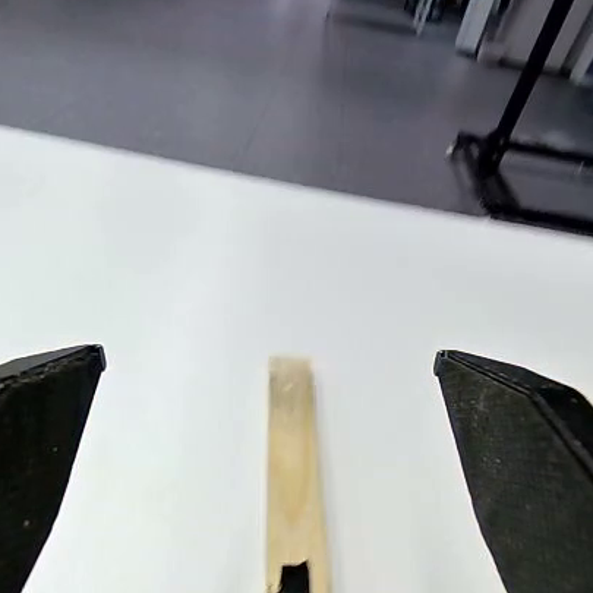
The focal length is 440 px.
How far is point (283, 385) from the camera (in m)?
0.253
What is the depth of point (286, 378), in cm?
25.8
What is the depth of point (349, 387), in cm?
26.8
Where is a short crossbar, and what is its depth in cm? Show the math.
Pixel: (295, 489)
Edge pixels: (266, 493), (322, 491)
Size in the image = √((322 - 266)² + (493 - 491)²) = 56 px
Real size ≈ 2.6 cm
Depth = focal length × real size / size in the image = 440 × 2.6 / 56 = 20.4 cm
